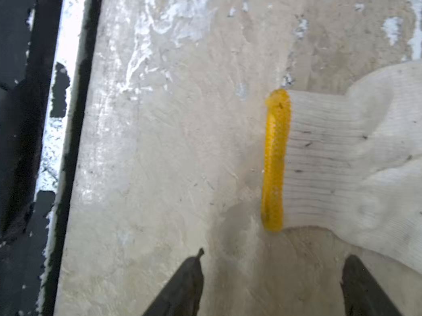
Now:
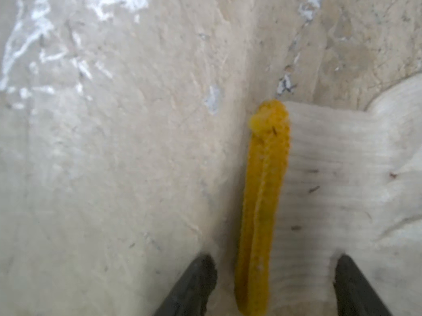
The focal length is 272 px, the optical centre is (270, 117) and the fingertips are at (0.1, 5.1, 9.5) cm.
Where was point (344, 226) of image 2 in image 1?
[332, 172]
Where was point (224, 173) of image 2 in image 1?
[251, 138]
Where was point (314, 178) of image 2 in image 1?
[308, 137]
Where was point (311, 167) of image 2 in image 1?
[306, 129]
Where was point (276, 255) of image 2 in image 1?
[287, 189]
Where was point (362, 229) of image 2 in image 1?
[345, 175]
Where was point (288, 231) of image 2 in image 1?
[293, 172]
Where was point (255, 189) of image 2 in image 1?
[269, 141]
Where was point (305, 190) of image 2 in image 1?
[303, 144]
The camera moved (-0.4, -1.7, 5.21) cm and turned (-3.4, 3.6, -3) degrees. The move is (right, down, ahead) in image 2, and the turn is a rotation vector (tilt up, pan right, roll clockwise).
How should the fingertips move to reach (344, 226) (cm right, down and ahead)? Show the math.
Match in image 1: (332, 172)
Lens distortion: small
Without the rotation = (332, 172) rotated by (3.4, -3.6, 3) degrees = (311, 157)
Shift in y = 157 - 226 = -69 px
Pixels from centre = 157 - 117 = 40 px
Depth = (focal length * move down - pixels from centre * move ahead) / shift = (272 * (-1.7) - 40 * 5.21) / (-69) = (-462.4 - 208.4) / (-69) = -670.8 / (-69) = 9.7 cm
Right of the camera ≈ 2.6 cm
Down from the camera ≈ 3.6 cm
From the fingertips = (right, down, depth) - fingertips = (2.6, 3.6, 9.7) - (0.1, 5.1, 9.5) = (2.5, -1.5, 0.2) cm
Between the fingers? maybe
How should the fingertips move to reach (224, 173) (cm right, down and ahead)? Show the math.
Match in image 1: (251, 138)
Lens distortion: small
Without the rotation = (251, 138) rotated by (3.4, -3.6, 3) degrees = (233, 120)
Shift in y = 120 - 173 = -53 px
Pixels from centre = 120 - 117 = 3 px
Depth = (focal length * move down - pixels from centre * move ahead) / shift = (272 * (-1.7) - 3 * 5.21) / (-53) = (-462.4 - 15.63) / (-53) = -478.03 / (-53) = 9.0 cm
Right of the camera ≈ -1.5 cm
Down from the camera ≈ 1.7 cm
From the fingertips = (right, down, depth) - fingertips = (-1.5, 1.7, 9.0) - (0.1, 5.1, 9.5) = (-1.6, -3.4, -0.5) cm
Between the fingers? no
